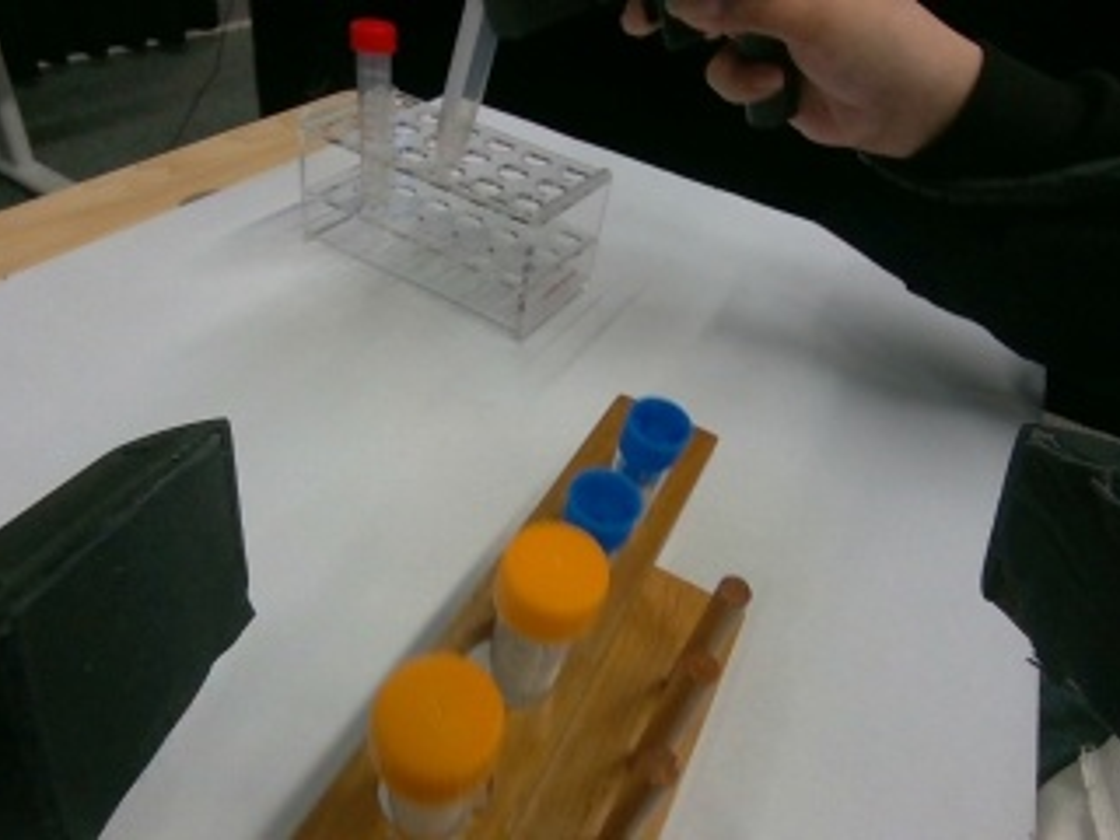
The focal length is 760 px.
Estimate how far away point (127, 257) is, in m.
0.415
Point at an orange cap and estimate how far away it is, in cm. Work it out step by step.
Pixel: (435, 722)
Edges: (377, 708), (500, 749)
Apparent size = √((500 - 377)² + (749 - 708)²) = 130 px
Real size ≈ 2.0 cm
Depth = focal length · real size / apparent size = 760 · 2.0 / 130 = 11.7 cm
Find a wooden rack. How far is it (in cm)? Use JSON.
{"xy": [596, 747], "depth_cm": 23.3}
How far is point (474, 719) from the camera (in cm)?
11.8
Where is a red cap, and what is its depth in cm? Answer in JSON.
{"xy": [376, 33], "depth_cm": 36.5}
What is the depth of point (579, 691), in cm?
16.8
